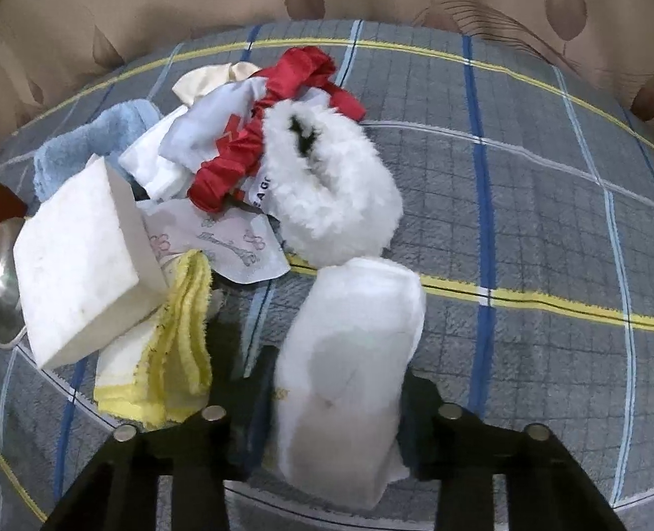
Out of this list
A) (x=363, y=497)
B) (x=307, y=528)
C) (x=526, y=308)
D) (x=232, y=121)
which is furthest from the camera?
(x=232, y=121)

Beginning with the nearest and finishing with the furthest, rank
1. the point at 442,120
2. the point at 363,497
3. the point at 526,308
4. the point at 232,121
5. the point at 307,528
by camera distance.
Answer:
the point at 363,497, the point at 307,528, the point at 526,308, the point at 232,121, the point at 442,120

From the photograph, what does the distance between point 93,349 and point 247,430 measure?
0.081 metres

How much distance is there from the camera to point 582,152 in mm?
166

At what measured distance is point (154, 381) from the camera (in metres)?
0.090

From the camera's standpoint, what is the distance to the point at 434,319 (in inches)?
5.09

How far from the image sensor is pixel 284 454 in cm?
7.4

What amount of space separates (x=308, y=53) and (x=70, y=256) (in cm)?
15.4

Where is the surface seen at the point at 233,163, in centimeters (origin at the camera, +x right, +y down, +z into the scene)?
(-4.6, -5.1, 14.1)

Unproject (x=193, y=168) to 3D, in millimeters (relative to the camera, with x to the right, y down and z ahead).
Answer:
(-71, -52, 147)

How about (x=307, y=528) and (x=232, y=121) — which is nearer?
(x=307, y=528)

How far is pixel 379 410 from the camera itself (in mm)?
74

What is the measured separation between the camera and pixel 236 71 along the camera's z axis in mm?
164

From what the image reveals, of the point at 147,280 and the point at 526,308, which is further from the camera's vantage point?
the point at 526,308

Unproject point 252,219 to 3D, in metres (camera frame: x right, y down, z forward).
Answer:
(-0.038, -0.024, 0.153)

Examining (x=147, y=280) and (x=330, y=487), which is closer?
(x=330, y=487)

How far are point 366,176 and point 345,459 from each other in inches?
3.71

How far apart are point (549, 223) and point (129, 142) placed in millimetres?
264

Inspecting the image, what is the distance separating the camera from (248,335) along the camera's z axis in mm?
135

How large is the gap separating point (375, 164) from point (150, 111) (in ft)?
0.538

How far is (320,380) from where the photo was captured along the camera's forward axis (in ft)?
0.270

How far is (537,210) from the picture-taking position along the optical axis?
0.148m
